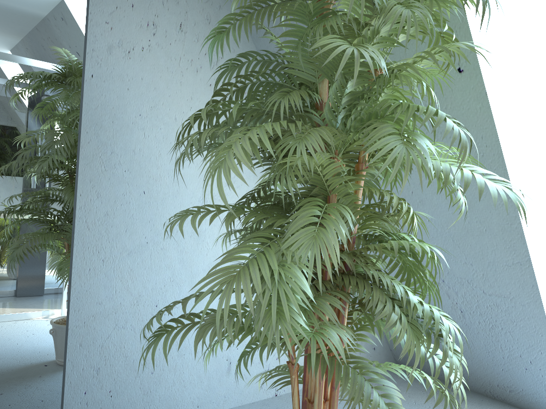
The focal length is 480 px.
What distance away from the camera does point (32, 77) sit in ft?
6.06

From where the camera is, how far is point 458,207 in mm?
1160

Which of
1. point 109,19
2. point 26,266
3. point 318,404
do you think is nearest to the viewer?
point 318,404

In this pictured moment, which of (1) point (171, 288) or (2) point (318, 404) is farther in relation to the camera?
(1) point (171, 288)

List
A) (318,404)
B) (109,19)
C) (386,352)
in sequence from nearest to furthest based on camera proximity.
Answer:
(318,404), (109,19), (386,352)

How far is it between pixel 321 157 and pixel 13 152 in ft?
4.27

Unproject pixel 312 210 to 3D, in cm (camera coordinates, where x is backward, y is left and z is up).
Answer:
(-112, -9, -1)

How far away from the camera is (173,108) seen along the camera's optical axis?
2.21 metres

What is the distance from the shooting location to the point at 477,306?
248 centimetres

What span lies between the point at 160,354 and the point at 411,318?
4.53 ft

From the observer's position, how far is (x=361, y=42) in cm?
122

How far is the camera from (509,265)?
219cm

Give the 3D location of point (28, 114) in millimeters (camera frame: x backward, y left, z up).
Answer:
(-1844, 936, 344)

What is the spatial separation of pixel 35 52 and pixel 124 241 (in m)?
0.83

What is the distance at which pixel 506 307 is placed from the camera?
2355 mm

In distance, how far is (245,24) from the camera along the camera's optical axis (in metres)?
1.50

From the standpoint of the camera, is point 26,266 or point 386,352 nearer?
point 26,266

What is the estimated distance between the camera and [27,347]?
6.15 ft

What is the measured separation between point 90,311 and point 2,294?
0.34 metres

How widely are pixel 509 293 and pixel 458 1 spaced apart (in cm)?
137

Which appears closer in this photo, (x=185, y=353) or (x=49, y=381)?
(x=49, y=381)

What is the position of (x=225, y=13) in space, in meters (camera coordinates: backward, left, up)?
(-2.37, 0.23, 0.94)

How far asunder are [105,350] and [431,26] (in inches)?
69.1
